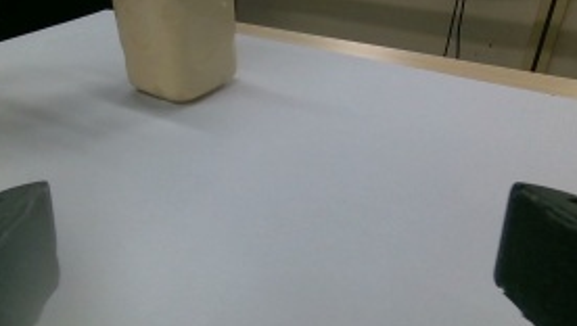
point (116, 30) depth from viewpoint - 57.4 centimetres
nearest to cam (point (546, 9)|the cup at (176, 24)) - the cup at (176, 24)
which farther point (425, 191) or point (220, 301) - point (425, 191)
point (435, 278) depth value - 21.7 centimetres
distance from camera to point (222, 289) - 20.8 centimetres
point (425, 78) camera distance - 41.6 centimetres
